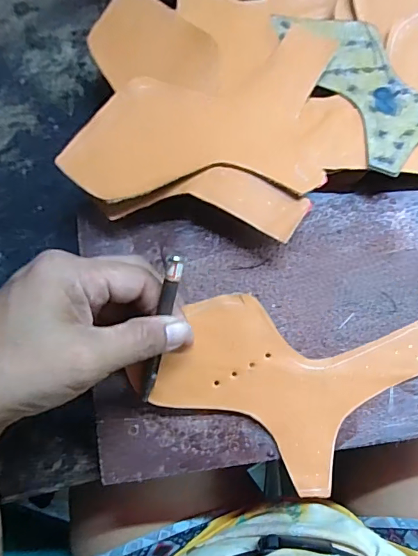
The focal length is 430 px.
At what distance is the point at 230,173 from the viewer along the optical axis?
29.4 cm

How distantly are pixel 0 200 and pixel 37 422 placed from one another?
0.160m

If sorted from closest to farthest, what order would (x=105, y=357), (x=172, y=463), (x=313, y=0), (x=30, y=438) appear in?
1. (x=105, y=357)
2. (x=172, y=463)
3. (x=30, y=438)
4. (x=313, y=0)

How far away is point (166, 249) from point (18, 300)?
0.118 m

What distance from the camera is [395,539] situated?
29.8 cm

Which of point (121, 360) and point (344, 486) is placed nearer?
point (121, 360)

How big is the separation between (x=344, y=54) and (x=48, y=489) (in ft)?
1.186

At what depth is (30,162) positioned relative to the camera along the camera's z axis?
14.46 inches

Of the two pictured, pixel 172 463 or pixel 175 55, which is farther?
pixel 175 55

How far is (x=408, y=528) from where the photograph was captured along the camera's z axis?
293mm

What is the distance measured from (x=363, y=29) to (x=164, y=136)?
0.559 feet

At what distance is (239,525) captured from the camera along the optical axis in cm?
32.9

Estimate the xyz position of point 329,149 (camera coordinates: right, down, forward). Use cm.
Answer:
(8.2, -7.9, 29.9)

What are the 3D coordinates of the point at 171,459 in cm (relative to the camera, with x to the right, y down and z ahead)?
(-2.3, 11.6, 26.0)

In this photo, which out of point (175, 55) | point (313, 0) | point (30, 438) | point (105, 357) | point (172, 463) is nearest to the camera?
point (105, 357)

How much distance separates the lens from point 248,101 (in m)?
0.316

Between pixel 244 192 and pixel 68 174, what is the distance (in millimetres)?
103

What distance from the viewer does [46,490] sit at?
284mm

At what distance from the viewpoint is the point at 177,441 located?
0.263 m

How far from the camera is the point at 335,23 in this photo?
351 mm

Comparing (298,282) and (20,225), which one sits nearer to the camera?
(298,282)

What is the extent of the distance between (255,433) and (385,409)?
0.087m

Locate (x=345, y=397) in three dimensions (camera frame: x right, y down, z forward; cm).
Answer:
(8.9, 7.8, 25.8)
